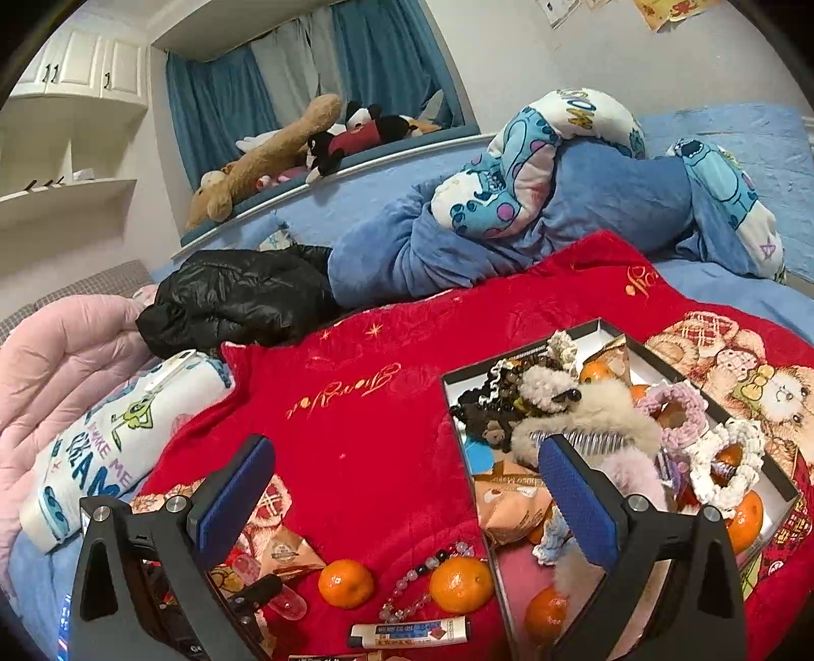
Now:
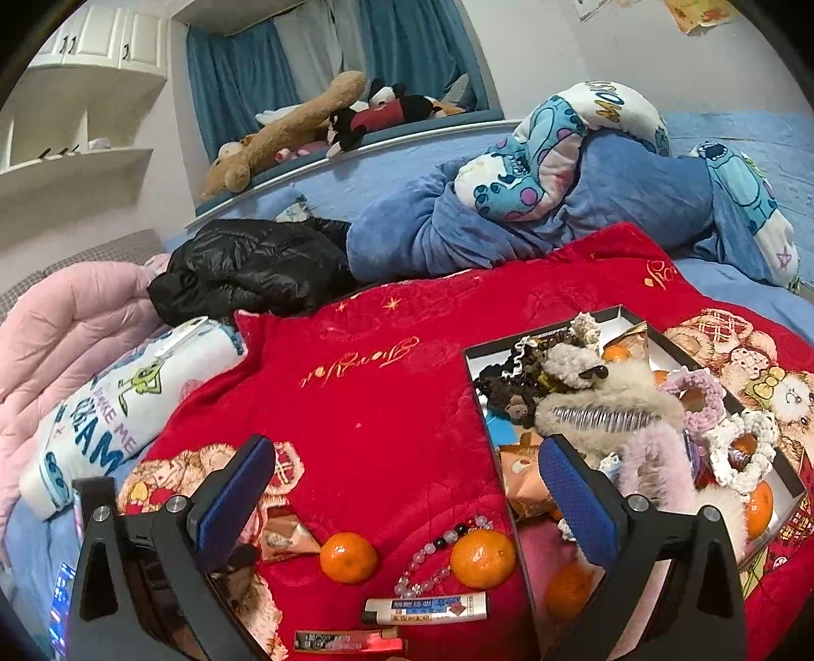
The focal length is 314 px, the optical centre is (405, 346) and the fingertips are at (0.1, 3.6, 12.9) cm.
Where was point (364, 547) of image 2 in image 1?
[360, 571]
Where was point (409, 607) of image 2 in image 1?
[392, 632]
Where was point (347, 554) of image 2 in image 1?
[345, 577]
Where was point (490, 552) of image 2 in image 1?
[466, 579]
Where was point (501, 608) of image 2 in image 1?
[480, 632]
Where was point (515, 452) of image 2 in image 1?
[488, 480]
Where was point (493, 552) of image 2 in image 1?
[469, 579]
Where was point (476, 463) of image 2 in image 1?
[457, 489]
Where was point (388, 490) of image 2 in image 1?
[373, 519]
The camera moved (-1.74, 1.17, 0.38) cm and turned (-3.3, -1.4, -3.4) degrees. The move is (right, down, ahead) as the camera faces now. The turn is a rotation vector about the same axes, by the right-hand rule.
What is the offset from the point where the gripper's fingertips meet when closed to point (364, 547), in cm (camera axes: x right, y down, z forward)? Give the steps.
Match in image 1: (360, 571)
Lens distortion: too large to triangulate
Depth ≈ 18.1 cm
Right of the camera ≈ -2.9 cm
Down from the camera ≈ 13.8 cm
From the fingertips = (right, down, depth) - fingertips = (-2.9, 13.8, 18.1) - (0.1, 3.6, 12.9) = (-3.0, 10.2, 5.2) cm
Between the fingers? no
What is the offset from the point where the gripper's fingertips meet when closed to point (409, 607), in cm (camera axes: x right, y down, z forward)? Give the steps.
Match in image 1: (392, 632)
Lens distortion: too large to triangulate
Depth ≈ 14.1 cm
Right of the camera ≈ 0.2 cm
Down from the camera ≈ 15.8 cm
From the fingertips = (right, down, depth) - fingertips = (0.2, 15.8, 14.1) - (0.1, 3.6, 12.9) = (0.1, 12.2, 1.2) cm
Between the fingers? no
